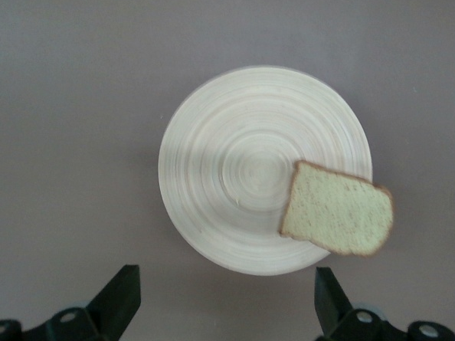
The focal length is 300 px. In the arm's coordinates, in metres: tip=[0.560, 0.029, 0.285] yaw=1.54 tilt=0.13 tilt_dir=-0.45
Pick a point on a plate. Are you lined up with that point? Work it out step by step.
Plate: at (230, 165)
Spot straight below the gripper: (250, 163)
Gap right in the image ≈ -0.029 m
Gap up in the image ≈ -0.003 m
Image right, in the arm's axes = (cos(yaw), sin(yaw)) = (cos(1.54), sin(1.54)) = (0.031, 1.000)
Image up, in the arm's axes = (-sin(yaw), cos(yaw)) = (-1.000, 0.031)
Move = gap right · image right + gap up · image up = -0.029 · (0.031, 1.000) + (-0.003) · (-1.000, 0.031) = (0.002, -0.029) m
Target = tip + move = (0.560, 0.029) + (0.002, -0.029) = (0.562, 0.000) m
Length of the move = √(0.002² + (-0.029)²) = 0.029 m
Lined up (within 0.02 m)? 0.029 ≥ 0.02, so no
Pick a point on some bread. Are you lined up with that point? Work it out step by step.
Bread: at (337, 218)
Spot straight below the gripper: (250, 163)
Gap right in the image ≈ 0.120 m
Gap up in the image ≈ -0.069 m
Image right, in the arm's axes = (cos(yaw), sin(yaw)) = (cos(1.54), sin(1.54)) = (0.031, 1.000)
Image up, in the arm's axes = (-sin(yaw), cos(yaw)) = (-1.000, 0.031)
Move = gap right · image right + gap up · image up = 0.120 · (0.031, 1.000) + (-0.069) · (-1.000, 0.031) = (0.073, 0.118) m
Target = tip + move = (0.560, 0.029) + (0.073, 0.118) = (0.633, 0.147) m
Length of the move = √(0.073² + 0.118²) = 0.139 m
Lined up (within 0.02 m)? 0.139 ≥ 0.02, so no
